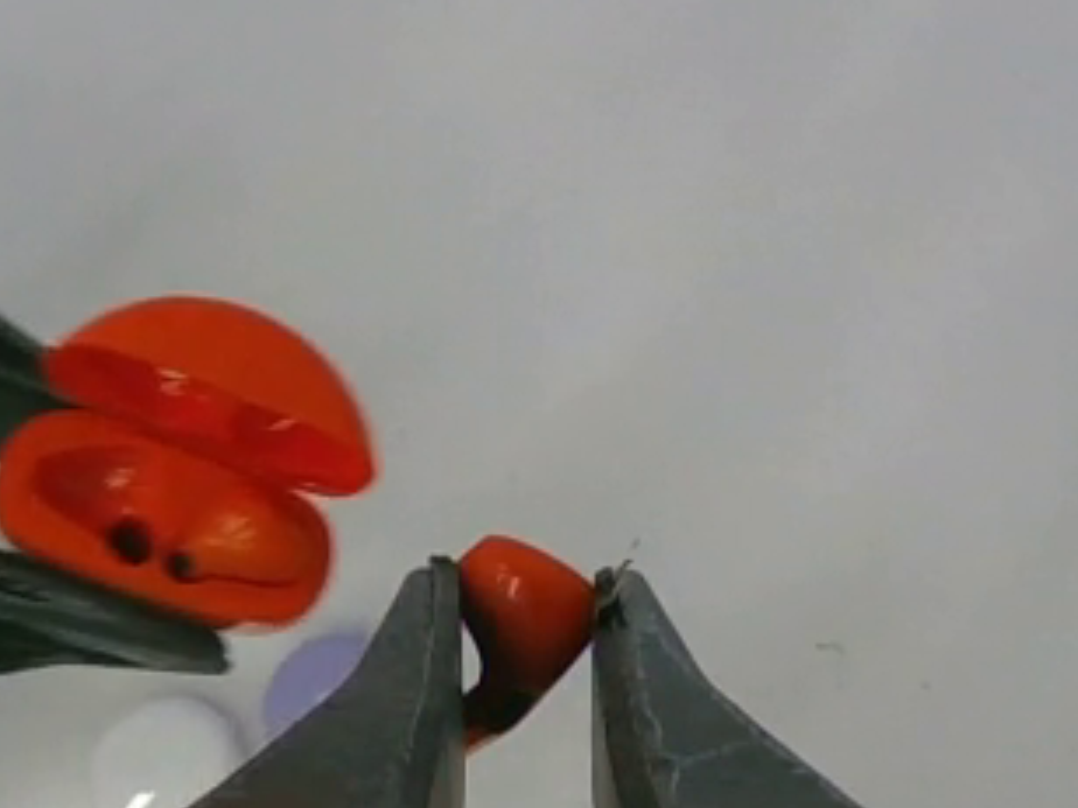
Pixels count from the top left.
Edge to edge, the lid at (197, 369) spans 0.021 m.
